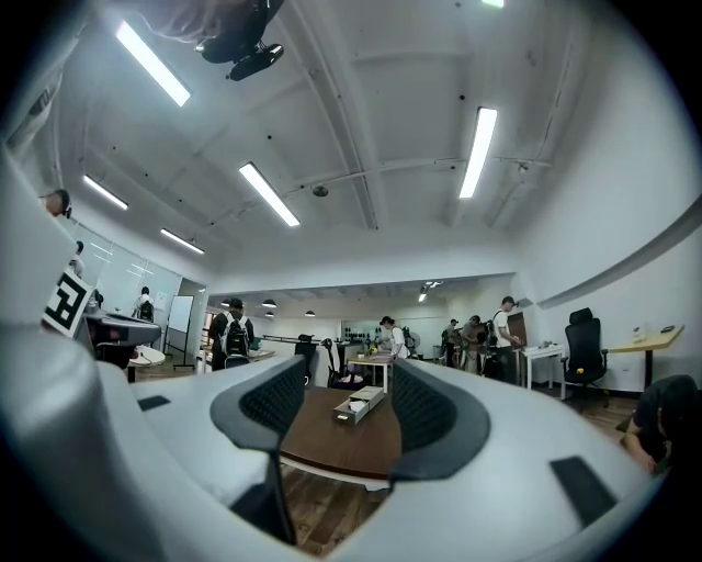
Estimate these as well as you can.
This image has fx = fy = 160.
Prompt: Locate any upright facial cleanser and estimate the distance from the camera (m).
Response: Not in this picture

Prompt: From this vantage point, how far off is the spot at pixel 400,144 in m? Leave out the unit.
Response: 1.86

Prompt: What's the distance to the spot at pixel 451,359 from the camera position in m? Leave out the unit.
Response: 4.64

